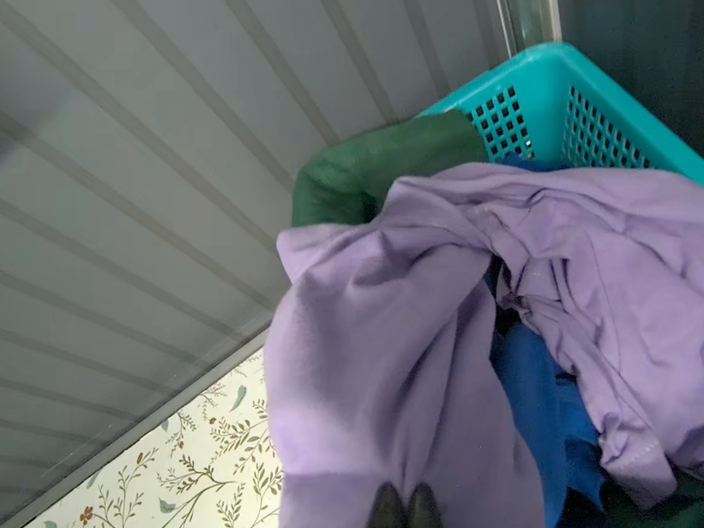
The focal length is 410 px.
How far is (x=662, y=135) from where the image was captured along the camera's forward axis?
242 mm

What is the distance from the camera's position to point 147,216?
0.384m

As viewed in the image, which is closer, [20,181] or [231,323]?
[20,181]

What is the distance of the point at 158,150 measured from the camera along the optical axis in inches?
13.82

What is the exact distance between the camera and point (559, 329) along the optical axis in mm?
202

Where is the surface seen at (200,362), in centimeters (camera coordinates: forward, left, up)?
(53.0, 17.8, -11.2)

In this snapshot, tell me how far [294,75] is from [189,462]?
14.95 inches

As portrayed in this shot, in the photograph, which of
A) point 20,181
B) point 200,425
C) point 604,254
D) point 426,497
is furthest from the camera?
point 200,425

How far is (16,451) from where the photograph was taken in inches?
20.82

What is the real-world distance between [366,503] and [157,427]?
1.635ft

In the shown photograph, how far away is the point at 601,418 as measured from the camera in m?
0.201

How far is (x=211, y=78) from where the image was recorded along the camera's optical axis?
32.8 centimetres

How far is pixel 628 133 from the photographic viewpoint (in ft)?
0.869

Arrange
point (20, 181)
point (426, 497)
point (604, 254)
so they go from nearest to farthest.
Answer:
point (426, 497) → point (604, 254) → point (20, 181)

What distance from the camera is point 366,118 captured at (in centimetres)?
38.3

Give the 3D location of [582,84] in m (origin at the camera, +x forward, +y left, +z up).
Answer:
(0.301, -0.180, 0.131)

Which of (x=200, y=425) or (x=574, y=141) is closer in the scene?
(x=574, y=141)

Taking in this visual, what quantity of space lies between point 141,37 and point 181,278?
210 mm

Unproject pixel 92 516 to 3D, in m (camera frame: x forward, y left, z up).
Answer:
(0.496, 0.281, -0.262)

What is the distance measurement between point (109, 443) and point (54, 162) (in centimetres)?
38.3

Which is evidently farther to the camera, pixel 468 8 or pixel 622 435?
pixel 468 8

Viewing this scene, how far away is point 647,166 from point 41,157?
16.91 inches

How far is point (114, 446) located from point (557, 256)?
1.878 ft
